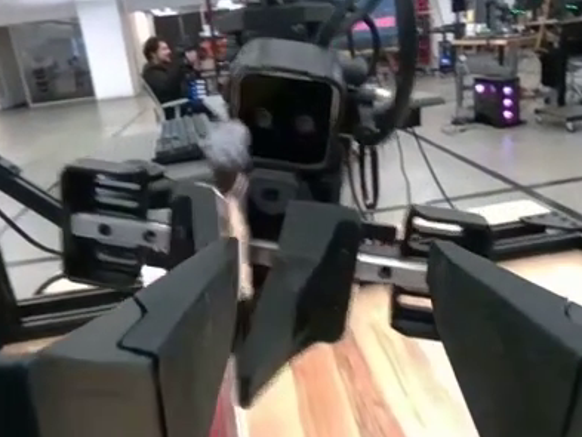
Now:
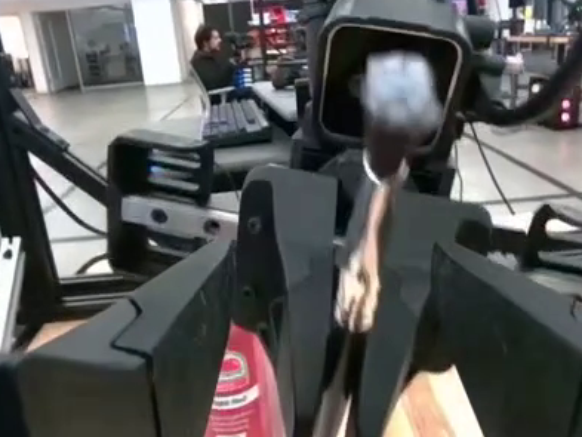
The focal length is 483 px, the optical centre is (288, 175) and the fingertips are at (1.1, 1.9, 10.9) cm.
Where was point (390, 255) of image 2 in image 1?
[281, 250]
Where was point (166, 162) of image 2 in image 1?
[110, 184]
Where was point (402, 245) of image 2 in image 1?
[293, 241]
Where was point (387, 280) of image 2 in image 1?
[276, 270]
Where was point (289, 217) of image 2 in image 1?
[205, 225]
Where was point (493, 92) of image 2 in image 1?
[364, 118]
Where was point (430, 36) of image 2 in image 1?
[309, 79]
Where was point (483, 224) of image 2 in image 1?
[356, 223]
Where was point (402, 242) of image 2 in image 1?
[293, 239]
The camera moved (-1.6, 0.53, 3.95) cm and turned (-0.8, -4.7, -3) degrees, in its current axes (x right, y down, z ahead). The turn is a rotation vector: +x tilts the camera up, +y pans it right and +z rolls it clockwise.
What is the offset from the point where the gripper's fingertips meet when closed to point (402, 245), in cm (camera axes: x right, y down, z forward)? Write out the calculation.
Same point in image 1: (293, 241)
Lens distortion: small
Without the rotation = (293, 241) rotated by (0.8, 4.7, 3) degrees = (329, 236)
Disparity in x = 329 − 402 = -73 px
Pixels from centre = 329 − 288 = 41 px
Depth = (focal length × move right − pixels from centre × move ahead) ÷ disparity = (483 × (-1.6) − 41 × 3.95) ÷ (-73) = (-772.8 − 161.95) ÷ (-73) = -934.75 ÷ (-73) = 12.8 cm
Right of the camera = (x − centre x) × depth ÷ focal length = (402 − 288) × 12.8 ÷ 483 = 3.0 cm
Down from the camera = (y − centre y) × depth ÷ focal length = (245 − 175) × 12.8 ÷ 483 = 1.9 cm
Offset = (right, down, depth) − fingertips = (3.0, 1.9, 12.8) − (1.1, 1.9, 10.9) = (1.9, 0.0, 1.9) cm
If I closed now, would that point be between the fingertips? no
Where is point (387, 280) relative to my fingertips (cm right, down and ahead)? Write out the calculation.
Same point in image 1: (276, 270)
Lens distortion: small
Without the rotation = (276, 270) rotated by (0.8, 4.7, 3) degrees = (311, 263)
Disparity in x = 311 − 387 = -76 px
Pixels from centre = 311 − 288 = 23 px
Depth = (focal length × move right − pixels from centre × move ahead) ÷ disparity = (483 × (-1.6) − 23 × 3.95) ÷ (-76) = (-772.8 − 90.85) ÷ (-76) = -863.65 ÷ (-76) = 11.4 cm
Right of the camera = (x − centre x) × depth ÷ focal length = (387 − 288) × 11.4 ÷ 483 = 2.3 cm
Down from the camera = (y − centre y) × depth ÷ focal length = (280 − 175) × 11.4 ÷ 483 = 2.5 cm
Offset = (right, down, depth) − fingertips = (2.3, 2.5, 11.4) − (1.1, 1.9, 10.9) = (1.2, 0.6, 0.5) cm
If I closed now, would that point be between the fingertips? yes
